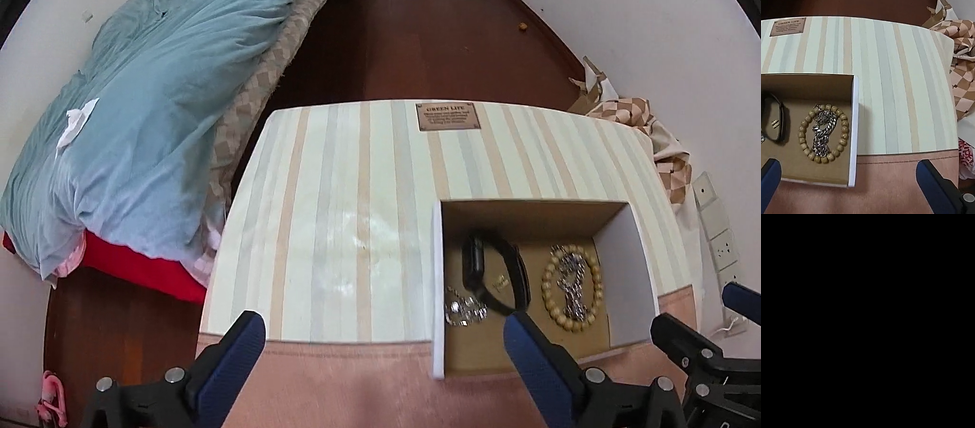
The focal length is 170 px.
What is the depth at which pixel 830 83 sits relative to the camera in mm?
207

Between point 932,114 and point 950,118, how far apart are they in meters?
0.033

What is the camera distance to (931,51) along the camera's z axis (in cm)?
31.3

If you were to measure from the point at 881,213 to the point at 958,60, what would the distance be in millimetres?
657

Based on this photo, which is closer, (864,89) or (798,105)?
(798,105)

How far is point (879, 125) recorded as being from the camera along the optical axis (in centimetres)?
24.7

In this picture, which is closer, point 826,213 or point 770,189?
point 770,189

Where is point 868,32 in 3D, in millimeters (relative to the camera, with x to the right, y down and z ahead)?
(3, -143, 314)

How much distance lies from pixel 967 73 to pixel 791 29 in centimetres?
63.2

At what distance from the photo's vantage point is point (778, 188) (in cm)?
19.7

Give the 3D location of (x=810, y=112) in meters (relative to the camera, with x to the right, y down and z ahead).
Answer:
(-0.079, 0.008, 0.234)

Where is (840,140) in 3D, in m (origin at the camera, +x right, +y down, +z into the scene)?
(-0.035, 0.044, 0.225)

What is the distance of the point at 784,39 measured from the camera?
0.963ft

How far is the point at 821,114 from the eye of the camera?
23.9 cm

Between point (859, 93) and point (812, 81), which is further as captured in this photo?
point (859, 93)

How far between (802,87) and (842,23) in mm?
180

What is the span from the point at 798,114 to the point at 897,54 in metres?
0.196

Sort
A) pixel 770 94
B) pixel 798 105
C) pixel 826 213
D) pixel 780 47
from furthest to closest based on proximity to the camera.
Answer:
pixel 780 47 > pixel 798 105 > pixel 770 94 > pixel 826 213

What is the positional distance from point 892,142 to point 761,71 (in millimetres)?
250

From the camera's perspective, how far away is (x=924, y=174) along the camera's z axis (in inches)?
3.98

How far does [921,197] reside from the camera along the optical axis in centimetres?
21.3

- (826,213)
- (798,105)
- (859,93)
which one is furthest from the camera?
(859,93)

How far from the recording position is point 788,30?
30.2 centimetres
